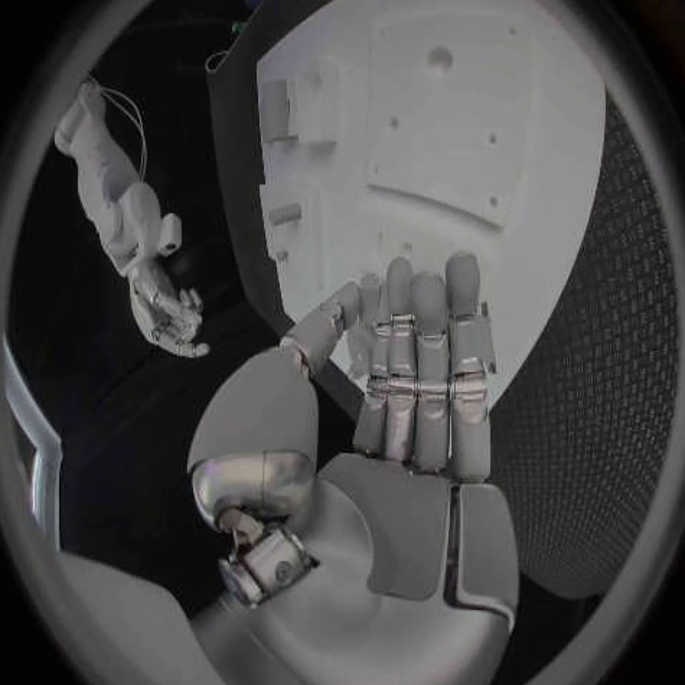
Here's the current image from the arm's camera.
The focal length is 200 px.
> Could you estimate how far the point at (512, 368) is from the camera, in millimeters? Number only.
119
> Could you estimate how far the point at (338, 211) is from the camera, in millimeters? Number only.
188
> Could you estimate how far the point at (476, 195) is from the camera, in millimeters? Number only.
89
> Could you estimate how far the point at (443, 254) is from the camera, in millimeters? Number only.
124
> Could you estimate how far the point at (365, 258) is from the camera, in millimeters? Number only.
185
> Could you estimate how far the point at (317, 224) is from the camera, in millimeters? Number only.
212
